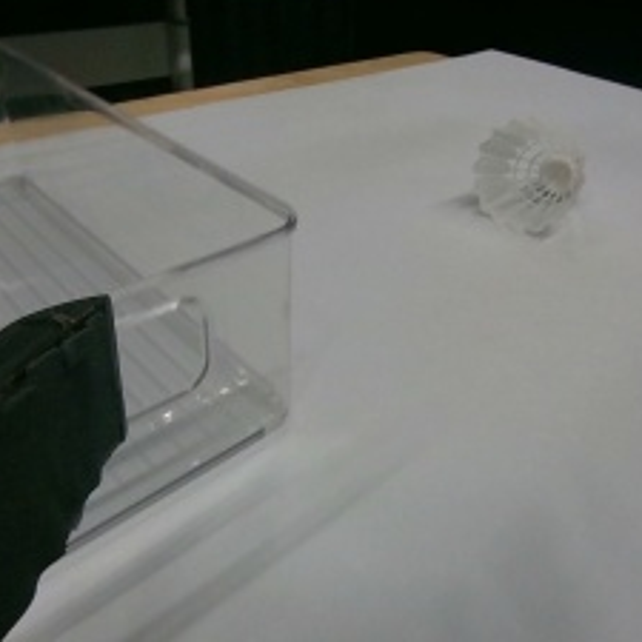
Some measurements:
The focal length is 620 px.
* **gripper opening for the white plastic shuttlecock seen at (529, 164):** 6.2 cm
